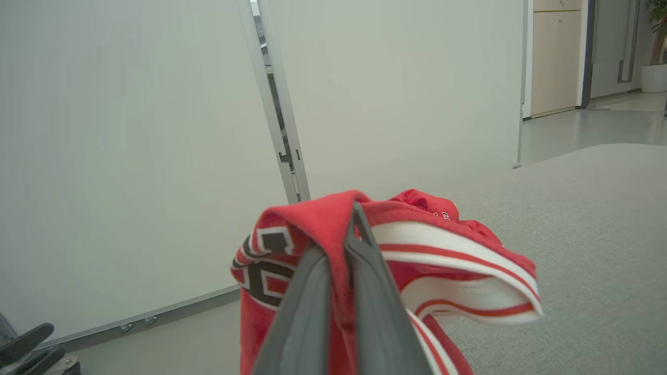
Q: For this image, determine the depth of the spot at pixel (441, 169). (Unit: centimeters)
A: Around 99.7cm
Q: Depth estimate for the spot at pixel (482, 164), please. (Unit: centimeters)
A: Around 104.1cm
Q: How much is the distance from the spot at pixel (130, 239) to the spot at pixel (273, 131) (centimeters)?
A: Around 55.9cm
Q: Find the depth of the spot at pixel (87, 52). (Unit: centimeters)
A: Around 62.8cm
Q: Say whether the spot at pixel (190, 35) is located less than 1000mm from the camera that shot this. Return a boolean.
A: True
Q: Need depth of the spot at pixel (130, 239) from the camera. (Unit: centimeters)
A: Around 77.7cm
